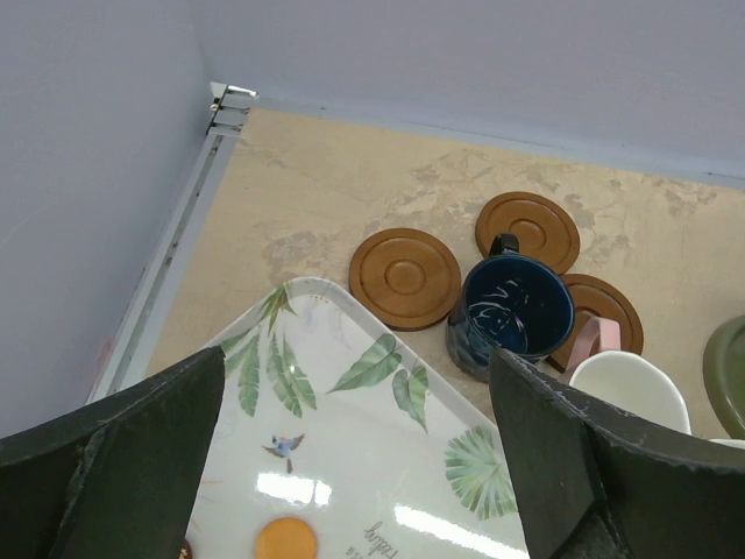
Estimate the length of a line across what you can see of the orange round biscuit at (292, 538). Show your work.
True span: about 4.2 cm
Endpoints: (257, 538), (316, 538)
Apparent span = 316 - 257 = 59 px
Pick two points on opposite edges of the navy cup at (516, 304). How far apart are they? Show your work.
True span: about 11.3 cm
Endpoints: (459, 367), (548, 269)
Apparent span = sqrt((548 - 459)^2 + (367 - 269)^2) = 132 px
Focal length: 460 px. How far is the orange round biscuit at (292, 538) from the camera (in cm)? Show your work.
Depth = focal length * true span / apparent span = 460 * 4.2 / 59 = 32.7 cm
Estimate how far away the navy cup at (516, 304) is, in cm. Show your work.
Depth = focal length * true span / apparent span = 460 * 11.3 / 132 = 39.4 cm
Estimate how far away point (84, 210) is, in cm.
37.5
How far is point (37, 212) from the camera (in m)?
0.327
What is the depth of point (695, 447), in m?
0.070
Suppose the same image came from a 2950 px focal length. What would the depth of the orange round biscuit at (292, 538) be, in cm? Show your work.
Depth = focal length * true span / apparent span = 2950 * 4.2 / 59 = 210.0 cm
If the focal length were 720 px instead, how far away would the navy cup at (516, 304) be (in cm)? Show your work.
Depth = focal length * true span / apparent span = 720 * 11.3 / 132 = 61.6 cm
